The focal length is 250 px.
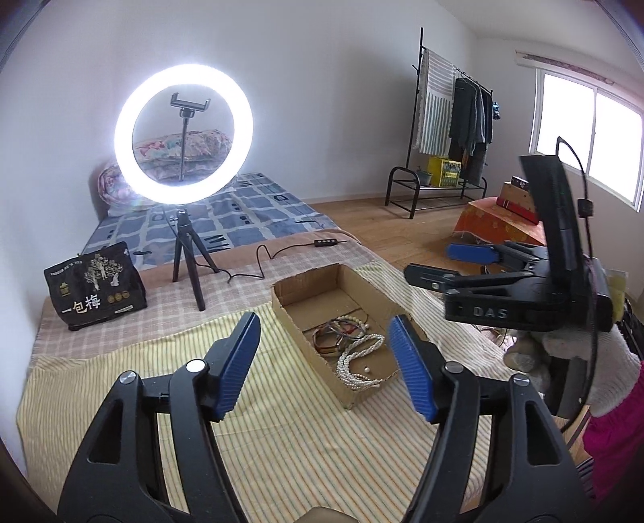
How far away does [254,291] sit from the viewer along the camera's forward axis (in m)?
0.524

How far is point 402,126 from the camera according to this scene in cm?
207.9

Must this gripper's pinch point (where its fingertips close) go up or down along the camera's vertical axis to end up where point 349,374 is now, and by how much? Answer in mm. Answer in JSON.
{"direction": "down", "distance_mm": 147}

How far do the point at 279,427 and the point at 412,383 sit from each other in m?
0.280

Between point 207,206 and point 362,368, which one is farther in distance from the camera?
point 207,206

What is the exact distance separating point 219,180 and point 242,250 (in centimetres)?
28.0

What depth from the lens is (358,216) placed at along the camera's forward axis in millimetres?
1858

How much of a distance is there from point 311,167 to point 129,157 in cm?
166.8

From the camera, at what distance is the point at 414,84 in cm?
189.5

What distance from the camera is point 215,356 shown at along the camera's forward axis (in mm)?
81

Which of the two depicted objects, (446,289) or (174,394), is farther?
(446,289)

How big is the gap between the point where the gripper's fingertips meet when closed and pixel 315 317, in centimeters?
34.2

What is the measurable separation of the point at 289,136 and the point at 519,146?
2.720m

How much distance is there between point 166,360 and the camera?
0.332 m

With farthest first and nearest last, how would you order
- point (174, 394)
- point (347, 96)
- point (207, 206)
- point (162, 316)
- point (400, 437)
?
point (347, 96) > point (207, 206) > point (162, 316) > point (400, 437) > point (174, 394)

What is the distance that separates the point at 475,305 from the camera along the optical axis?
12.5cm

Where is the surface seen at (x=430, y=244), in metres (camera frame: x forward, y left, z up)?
(1.548, -0.717, 0.061)

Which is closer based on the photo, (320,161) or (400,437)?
(400,437)

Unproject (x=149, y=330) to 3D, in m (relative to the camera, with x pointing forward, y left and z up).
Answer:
(0.378, 0.337, -0.149)

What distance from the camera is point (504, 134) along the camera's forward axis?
2.208 meters

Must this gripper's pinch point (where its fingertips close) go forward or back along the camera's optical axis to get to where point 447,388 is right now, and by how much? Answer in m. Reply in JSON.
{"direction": "back", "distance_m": 0.064}

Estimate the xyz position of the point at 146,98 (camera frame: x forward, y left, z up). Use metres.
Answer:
(0.265, 0.285, 0.251)

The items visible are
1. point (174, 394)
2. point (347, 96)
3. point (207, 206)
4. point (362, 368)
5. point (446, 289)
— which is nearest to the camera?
point (174, 394)

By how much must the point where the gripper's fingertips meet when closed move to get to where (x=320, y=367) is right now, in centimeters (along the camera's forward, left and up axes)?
(20.5, 0.3, -13.1)

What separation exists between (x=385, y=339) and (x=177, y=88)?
0.574 m

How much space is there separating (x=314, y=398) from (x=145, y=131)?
1.629m

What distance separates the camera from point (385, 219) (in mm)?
1856
